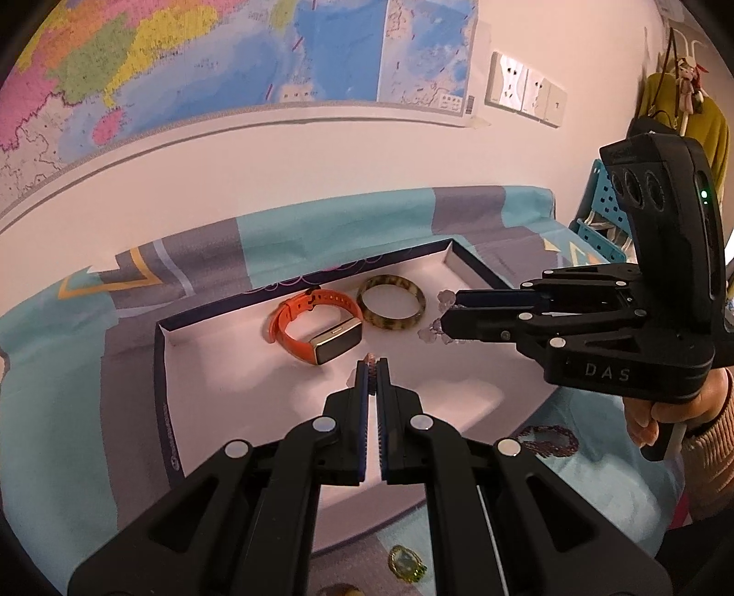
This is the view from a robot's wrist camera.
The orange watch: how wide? Something like 6.8 cm.
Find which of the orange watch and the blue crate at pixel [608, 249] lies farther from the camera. Farther: the blue crate
